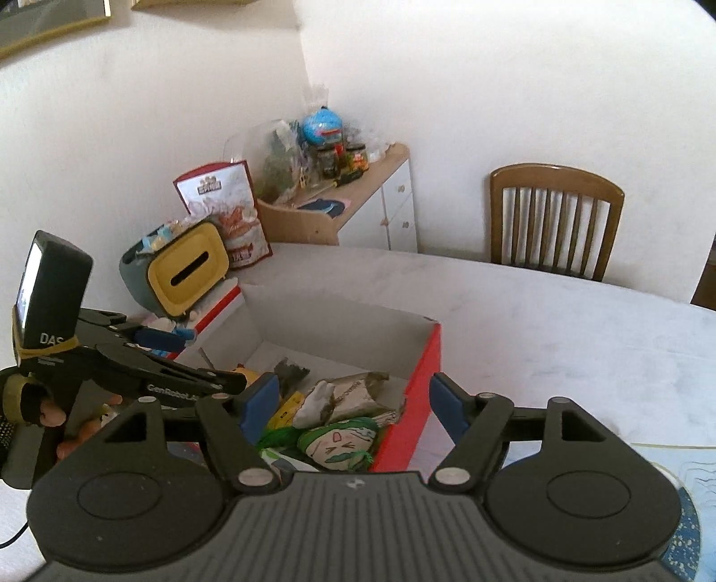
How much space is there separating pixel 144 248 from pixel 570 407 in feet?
2.13

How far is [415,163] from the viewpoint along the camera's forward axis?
1.13m

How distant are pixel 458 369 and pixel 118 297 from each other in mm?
690

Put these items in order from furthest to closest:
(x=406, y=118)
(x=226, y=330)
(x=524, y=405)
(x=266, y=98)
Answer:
1. (x=406, y=118)
2. (x=266, y=98)
3. (x=226, y=330)
4. (x=524, y=405)

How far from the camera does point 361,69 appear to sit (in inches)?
38.21

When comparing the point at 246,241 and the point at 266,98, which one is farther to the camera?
the point at 266,98

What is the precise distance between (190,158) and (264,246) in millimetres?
325

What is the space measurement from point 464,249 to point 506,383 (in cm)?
97.5

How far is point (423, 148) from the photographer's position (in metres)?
1.08

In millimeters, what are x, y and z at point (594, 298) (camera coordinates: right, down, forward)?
(386, -1, 441)

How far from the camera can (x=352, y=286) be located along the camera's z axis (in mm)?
578

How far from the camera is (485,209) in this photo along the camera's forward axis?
1128 millimetres

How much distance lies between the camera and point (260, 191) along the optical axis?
32.23 inches

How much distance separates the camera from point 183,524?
0.04m

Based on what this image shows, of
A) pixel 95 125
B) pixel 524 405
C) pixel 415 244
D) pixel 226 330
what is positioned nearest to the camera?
pixel 524 405

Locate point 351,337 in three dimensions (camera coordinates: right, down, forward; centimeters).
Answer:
(-0.4, 4.7, 40.1)

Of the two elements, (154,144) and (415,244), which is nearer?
(154,144)

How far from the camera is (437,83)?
2.985 feet

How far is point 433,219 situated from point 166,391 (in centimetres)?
120.6

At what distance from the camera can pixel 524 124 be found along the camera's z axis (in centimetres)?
87.4

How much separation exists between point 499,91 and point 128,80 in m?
1.03

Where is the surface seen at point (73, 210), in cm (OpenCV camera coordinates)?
(-56.1, -17.6, 47.5)
